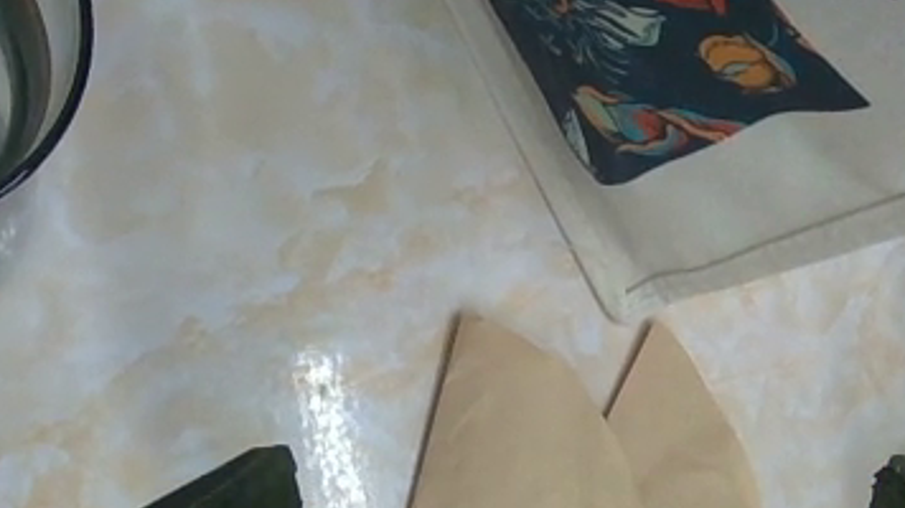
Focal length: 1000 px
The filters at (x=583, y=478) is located twenty-one centimetres from the end effector's fingertips.
